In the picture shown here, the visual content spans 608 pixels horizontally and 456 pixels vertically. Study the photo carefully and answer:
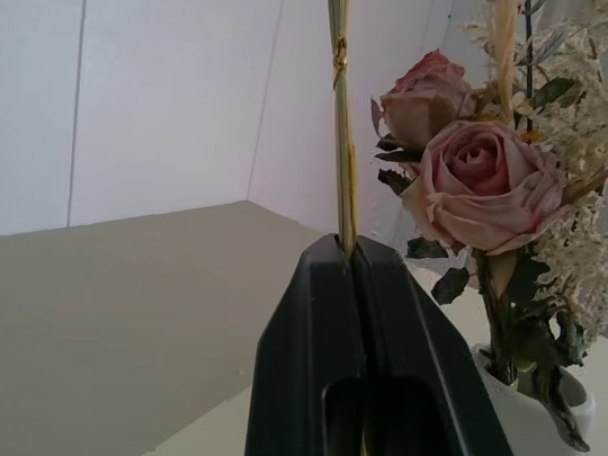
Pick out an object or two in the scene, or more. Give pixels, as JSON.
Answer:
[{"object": "stalks", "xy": [339, 104]}]

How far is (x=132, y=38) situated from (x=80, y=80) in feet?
0.32

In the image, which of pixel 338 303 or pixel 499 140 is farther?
pixel 499 140

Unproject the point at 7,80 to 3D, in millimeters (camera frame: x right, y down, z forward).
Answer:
(-345, -172, 502)

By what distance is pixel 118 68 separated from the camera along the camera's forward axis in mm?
613

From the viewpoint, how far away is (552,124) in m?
0.17

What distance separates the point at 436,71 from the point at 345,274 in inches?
5.16

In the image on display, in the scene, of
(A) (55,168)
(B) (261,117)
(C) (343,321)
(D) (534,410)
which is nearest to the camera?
(C) (343,321)

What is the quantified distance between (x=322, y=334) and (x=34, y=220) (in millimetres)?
629

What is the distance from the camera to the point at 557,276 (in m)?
0.18

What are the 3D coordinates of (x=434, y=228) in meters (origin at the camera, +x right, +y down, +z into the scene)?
(0.048, 0.000, 0.165)

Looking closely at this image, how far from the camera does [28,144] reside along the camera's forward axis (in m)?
0.54

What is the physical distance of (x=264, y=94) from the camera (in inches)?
34.81

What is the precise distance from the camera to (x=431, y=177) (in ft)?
0.54

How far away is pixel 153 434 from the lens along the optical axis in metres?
0.33

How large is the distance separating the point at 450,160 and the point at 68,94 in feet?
1.84

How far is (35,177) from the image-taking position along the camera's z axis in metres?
0.56
